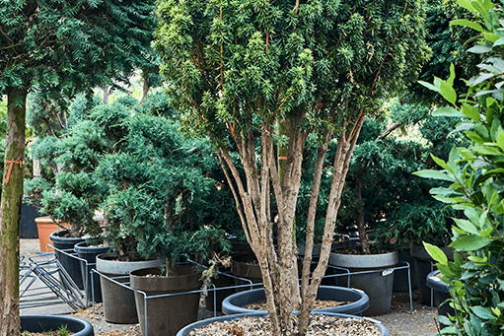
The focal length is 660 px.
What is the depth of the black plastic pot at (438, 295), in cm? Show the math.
Opposite edges: (435, 269), (451, 315)
Real size ≈ 39.7 cm
Apparent size = √((451 − 435)² + (315 − 269)²) = 49 px
Depth = focal length × real size / apparent size = 660 × 39.7 / 49 = 534.7 cm
